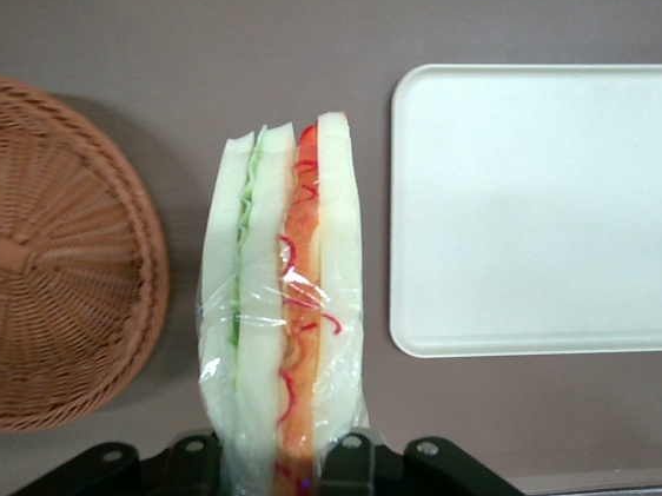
Give me the depth of pixel column 397, row 264.
Answer:
Roughly 426 millimetres
Kindly provide the distance between pixel column 352, row 97 and pixel column 325, row 141.
Answer:
Roughly 256 millimetres
Along the viewing direction, how far away is pixel column 34, row 139?
Answer:
Roughly 390 millimetres
Tell me the distance from the viewpoint to pixel column 352, row 97.
Answer:
Roughly 400 millimetres
